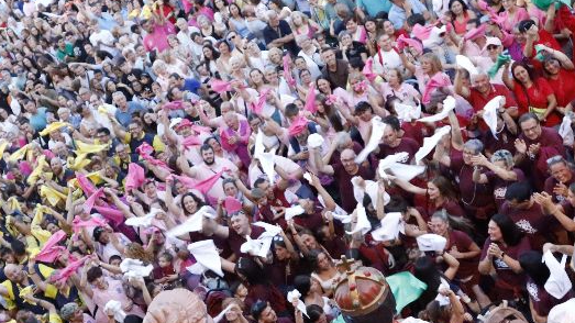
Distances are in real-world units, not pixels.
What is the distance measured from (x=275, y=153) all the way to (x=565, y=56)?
2.63 metres

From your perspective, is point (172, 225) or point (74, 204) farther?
point (74, 204)

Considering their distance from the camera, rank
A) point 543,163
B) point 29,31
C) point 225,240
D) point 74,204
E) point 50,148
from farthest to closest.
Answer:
1. point 29,31
2. point 50,148
3. point 74,204
4. point 225,240
5. point 543,163

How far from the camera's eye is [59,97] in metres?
13.1

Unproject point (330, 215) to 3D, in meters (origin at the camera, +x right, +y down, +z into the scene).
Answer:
(0.33, 0.43, 6.36)

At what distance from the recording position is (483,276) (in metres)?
5.84

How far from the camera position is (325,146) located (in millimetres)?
7290

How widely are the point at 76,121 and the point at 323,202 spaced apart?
5583 millimetres

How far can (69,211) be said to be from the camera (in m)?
8.65

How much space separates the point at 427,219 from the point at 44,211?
478 cm

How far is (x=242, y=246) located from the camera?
20.6 feet

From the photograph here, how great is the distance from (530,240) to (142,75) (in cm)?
796

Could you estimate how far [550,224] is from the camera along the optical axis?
5458 millimetres

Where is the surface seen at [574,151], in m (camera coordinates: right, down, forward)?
(2.05, -0.07, 5.95)

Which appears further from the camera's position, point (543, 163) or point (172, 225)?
point (172, 225)

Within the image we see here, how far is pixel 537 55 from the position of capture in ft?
22.1

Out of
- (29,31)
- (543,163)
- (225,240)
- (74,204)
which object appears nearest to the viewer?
(543,163)

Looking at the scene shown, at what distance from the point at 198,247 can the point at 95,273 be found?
1.15 m

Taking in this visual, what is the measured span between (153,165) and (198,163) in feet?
1.56

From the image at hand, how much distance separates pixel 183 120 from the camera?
9.32 m

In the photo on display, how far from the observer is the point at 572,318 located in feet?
9.76

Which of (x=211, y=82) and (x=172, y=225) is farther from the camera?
(x=211, y=82)

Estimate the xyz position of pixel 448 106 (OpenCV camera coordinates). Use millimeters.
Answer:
(1251, -431, 6466)
